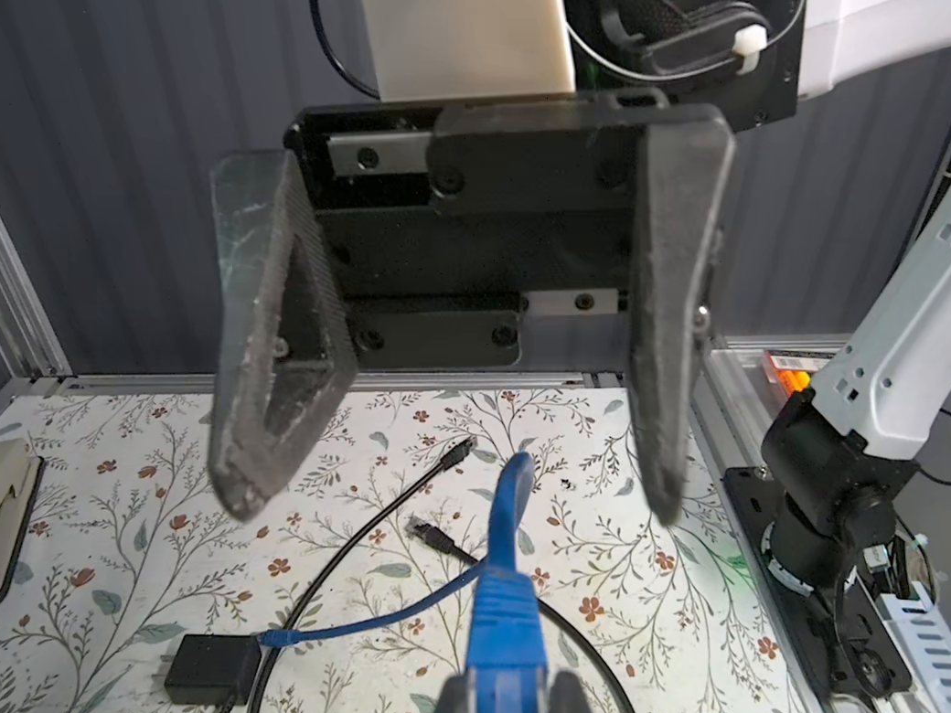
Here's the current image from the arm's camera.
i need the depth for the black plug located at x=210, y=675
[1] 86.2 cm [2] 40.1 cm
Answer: [2]
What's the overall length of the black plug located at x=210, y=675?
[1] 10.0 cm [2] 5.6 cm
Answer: [2]
